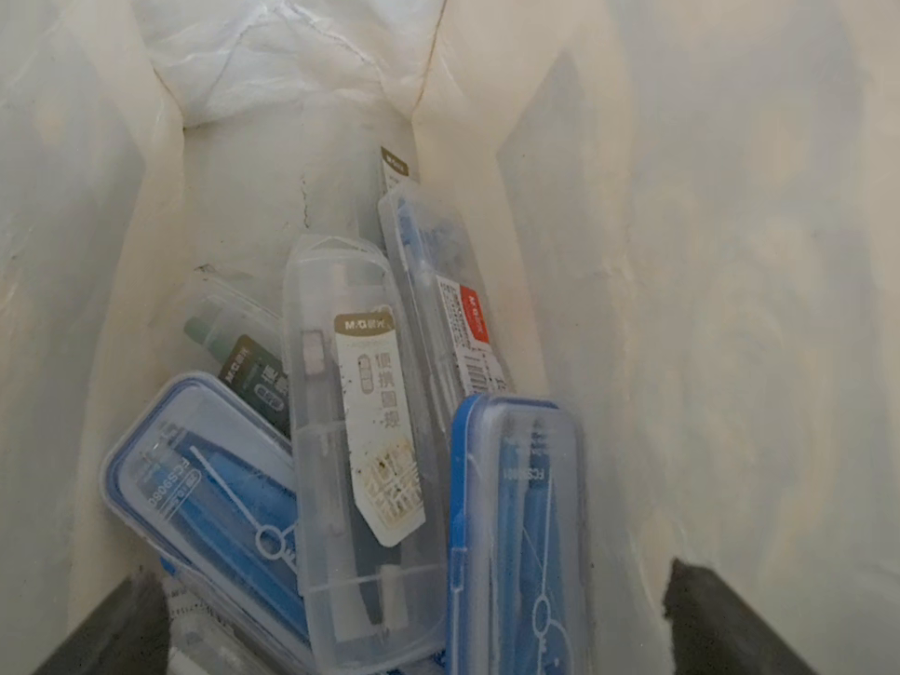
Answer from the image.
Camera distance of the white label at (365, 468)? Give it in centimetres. 19.8 centimeters
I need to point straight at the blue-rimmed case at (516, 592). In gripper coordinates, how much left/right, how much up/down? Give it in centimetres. 3.0 centimeters right; 8.2 centimeters down
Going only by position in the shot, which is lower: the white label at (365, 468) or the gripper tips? the gripper tips
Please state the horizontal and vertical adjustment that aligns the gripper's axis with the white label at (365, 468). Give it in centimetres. 1.6 centimeters left; 5.9 centimeters down
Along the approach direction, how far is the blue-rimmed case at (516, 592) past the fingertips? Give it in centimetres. 6.1 centimeters
